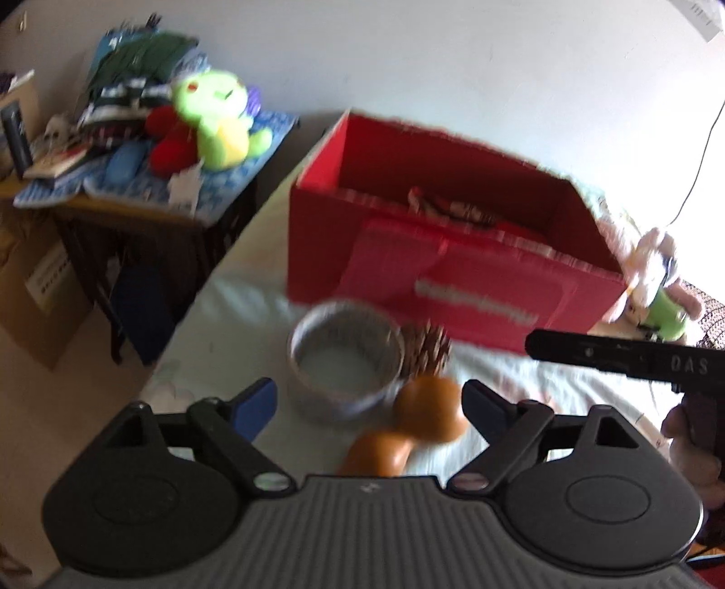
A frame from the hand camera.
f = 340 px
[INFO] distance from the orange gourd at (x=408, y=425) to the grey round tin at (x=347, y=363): 83 mm
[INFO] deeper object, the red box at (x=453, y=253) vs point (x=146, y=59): point (x=146, y=59)
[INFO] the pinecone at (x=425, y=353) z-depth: 282 mm
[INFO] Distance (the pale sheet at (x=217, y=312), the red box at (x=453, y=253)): 210 mm
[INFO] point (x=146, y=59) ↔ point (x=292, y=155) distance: 477 mm
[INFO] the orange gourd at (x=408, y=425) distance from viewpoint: 216 mm
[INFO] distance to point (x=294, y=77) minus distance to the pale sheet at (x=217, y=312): 389 mm
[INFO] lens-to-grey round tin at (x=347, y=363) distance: 278 mm
